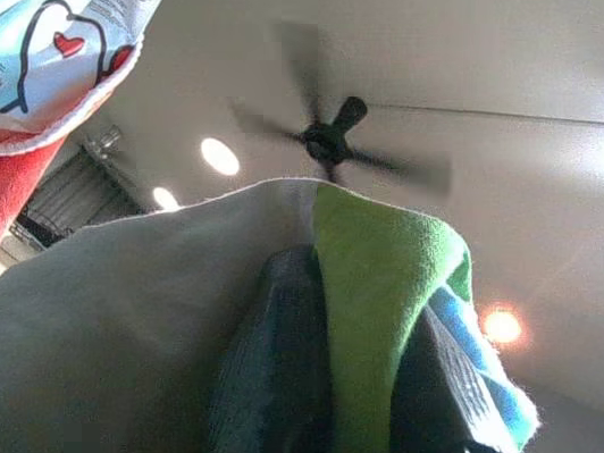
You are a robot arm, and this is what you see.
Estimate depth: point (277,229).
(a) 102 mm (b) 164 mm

(a) 102 mm

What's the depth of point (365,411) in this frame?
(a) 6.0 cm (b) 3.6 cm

(a) 6.0 cm

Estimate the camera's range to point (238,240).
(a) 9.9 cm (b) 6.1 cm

(a) 9.9 cm

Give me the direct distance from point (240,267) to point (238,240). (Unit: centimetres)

0.8 cm

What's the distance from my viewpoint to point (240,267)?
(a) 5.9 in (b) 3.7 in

(b) 3.7 in

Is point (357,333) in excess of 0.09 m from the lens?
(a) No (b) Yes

(a) No

